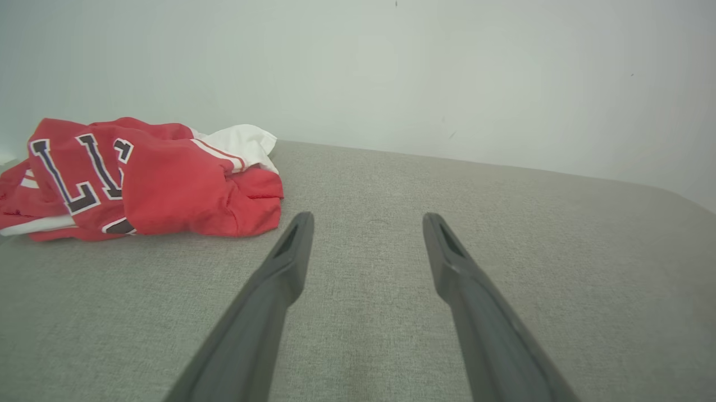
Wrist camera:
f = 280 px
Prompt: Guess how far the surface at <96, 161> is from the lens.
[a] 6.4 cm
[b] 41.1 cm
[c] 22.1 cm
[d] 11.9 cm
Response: c

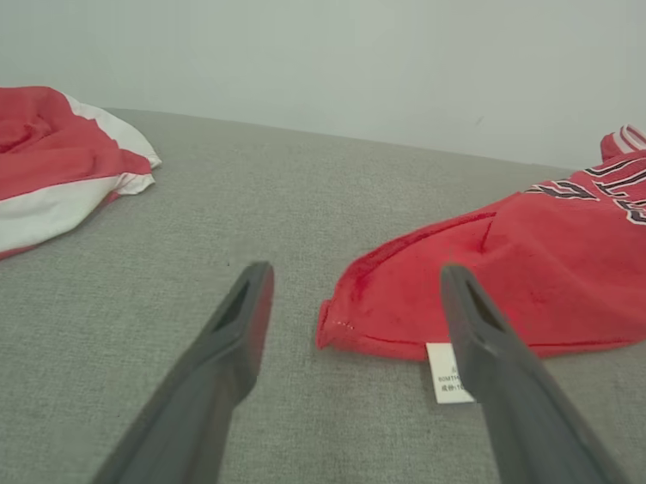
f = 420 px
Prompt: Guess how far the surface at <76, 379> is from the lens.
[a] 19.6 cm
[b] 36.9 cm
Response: a

